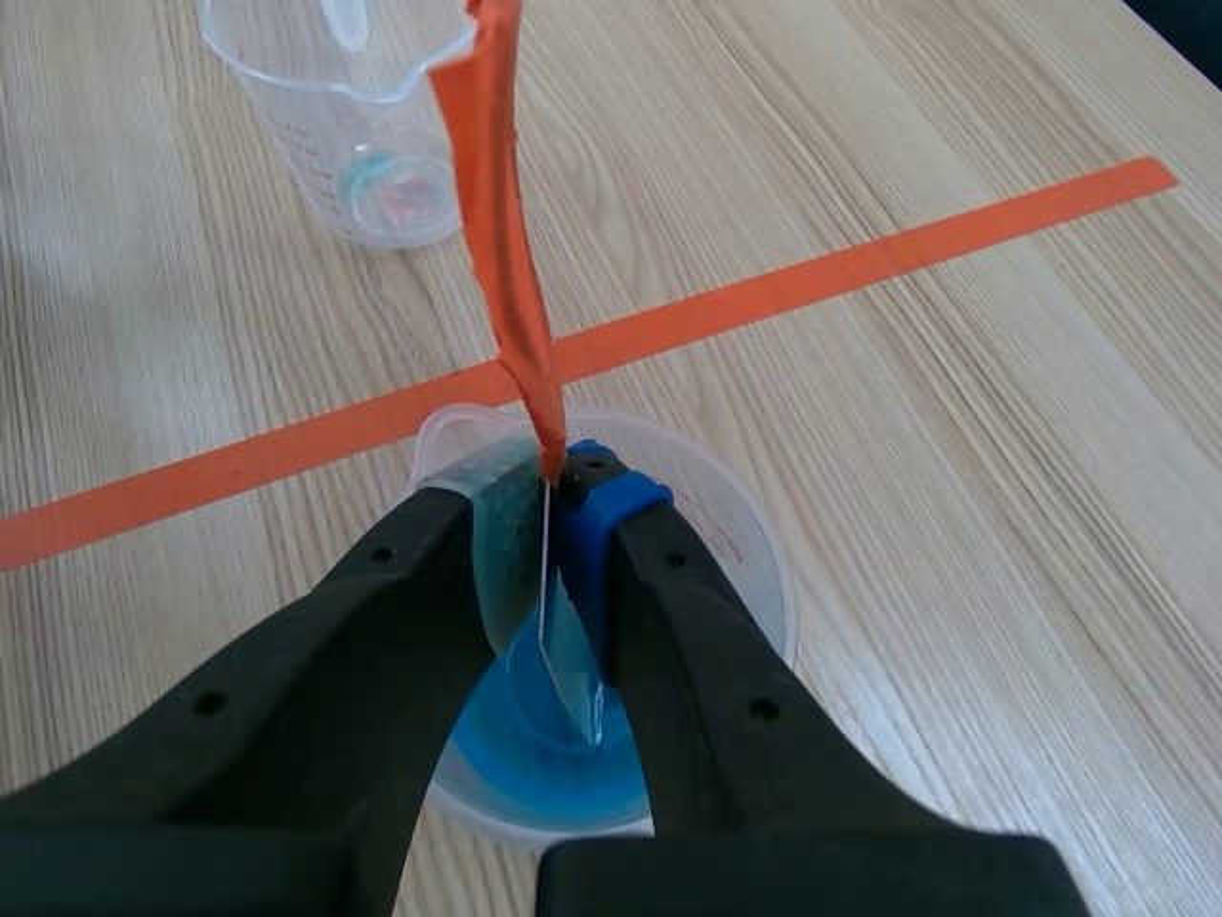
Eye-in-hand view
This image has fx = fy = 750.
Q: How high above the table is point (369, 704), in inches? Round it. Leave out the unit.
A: 6
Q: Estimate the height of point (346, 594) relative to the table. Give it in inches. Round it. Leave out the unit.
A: 6
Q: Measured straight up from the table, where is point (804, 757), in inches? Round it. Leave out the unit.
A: 7
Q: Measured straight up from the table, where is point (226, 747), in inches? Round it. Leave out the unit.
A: 7
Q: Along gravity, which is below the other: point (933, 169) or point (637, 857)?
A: point (933, 169)
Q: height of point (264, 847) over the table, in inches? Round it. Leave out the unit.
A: 8
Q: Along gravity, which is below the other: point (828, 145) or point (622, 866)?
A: point (828, 145)
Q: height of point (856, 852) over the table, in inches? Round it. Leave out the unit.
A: 8
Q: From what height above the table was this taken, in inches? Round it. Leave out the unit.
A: 10
